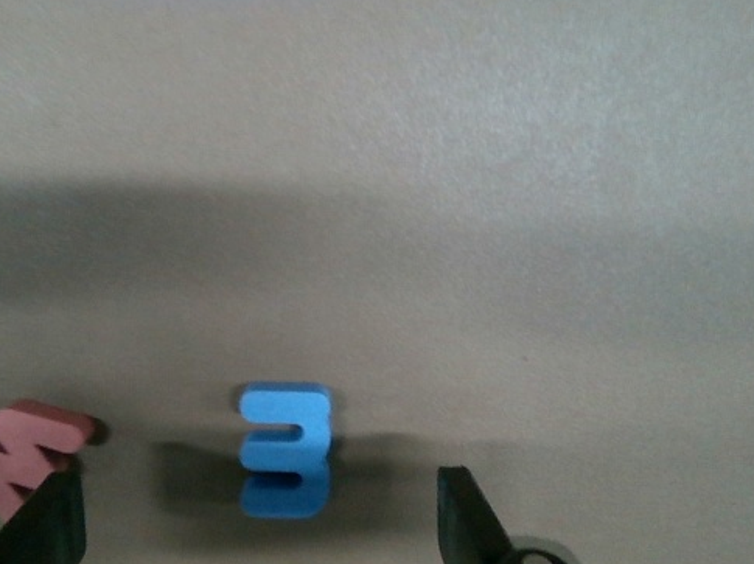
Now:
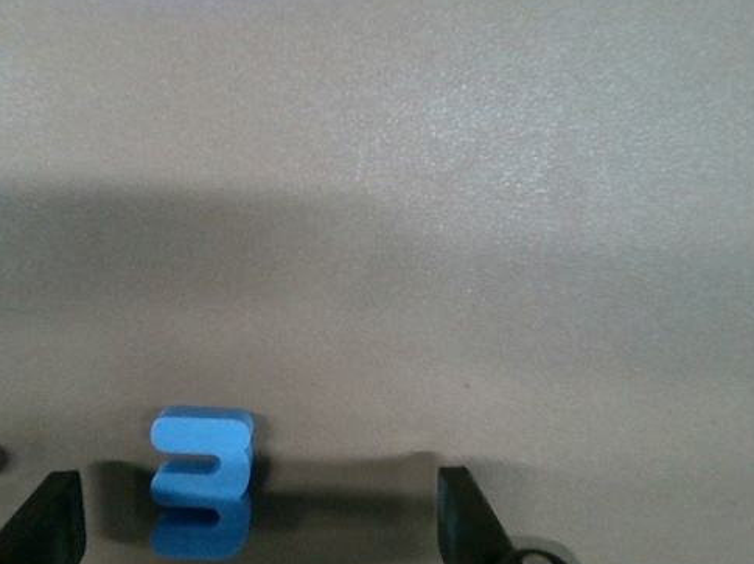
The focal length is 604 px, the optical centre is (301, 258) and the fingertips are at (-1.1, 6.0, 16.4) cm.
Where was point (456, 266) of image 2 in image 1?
[513, 249]
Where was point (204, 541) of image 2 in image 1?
[288, 501]
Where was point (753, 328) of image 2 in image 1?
out of view
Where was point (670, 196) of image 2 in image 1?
[714, 180]
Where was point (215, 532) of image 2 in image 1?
[298, 493]
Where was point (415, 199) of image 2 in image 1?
[476, 189]
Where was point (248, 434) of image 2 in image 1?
[327, 405]
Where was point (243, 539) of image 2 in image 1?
[324, 499]
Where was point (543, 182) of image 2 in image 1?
[594, 170]
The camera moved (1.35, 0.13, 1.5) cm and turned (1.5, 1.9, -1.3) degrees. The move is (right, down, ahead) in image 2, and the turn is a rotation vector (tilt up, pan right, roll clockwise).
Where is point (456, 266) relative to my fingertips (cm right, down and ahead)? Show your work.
Match in image 1: (513, 249)
Lens distortion: small
With the camera's turn undone = (513, 249) rotated by (-1.5, -1.9, 1.3) degrees = (491, 269)
Shift in x = 491 - 456 = 35 px
Pixels from centre = 491 - 301 = 190 px
Depth = (focal length * move right - pixels from centre * move ahead) / shift = (604 * 1.35 - 190 * 1.5) / 35 = (815.4 - 285) / 35 = 530.4 / 35 = 15.2 cm
Right of the camera = (x - centre x) * depth / focal length = (456 - 301) * 15.2 / 604 = 3.9 cm
Down from the camera = (y - centre y) * depth / focal length = (266 - 258) * 15.2 / 604 = 0.2 cm
From the fingertips = (right, down, depth) - fingertips = (3.9, 0.2, 15.2) - (-1.1, 6.0, 16.4) = (5.0, -5.8, -1.2) cm
Between the fingers? no
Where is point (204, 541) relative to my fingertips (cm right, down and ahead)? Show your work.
Match in image 1: (288, 501)
Lens distortion: small
With the camera's turn undone = (288, 501) rotated by (-1.5, -1.9, 1.3) degrees = (262, 519)
Shift in x = 262 - 204 = 58 px
Pixels from centre = 262 - 301 = -39 px
Depth = (focal length * move right - pixels from centre * move ahead) / shift = (604 * 1.35 - (-39) * 1.5) / 58 = (815.4 - (-58.5)) / 58 = 873.9 / 58 = 15.1 cm
Right of the camera = (x - centre x) * depth / focal length = (204 - 301) * 15.1 / 604 = -2.4 cm
Down from the camera = (y - centre y) * depth / focal length = (541 - 258) * 15.1 / 604 = 7.1 cm
From the fingertips = (right, down, depth) - fingertips = (-2.4, 7.1, 15.1) - (-1.1, 6.0, 16.4) = (-1.3, 1.1, -1.3) cm
Between the fingers? yes
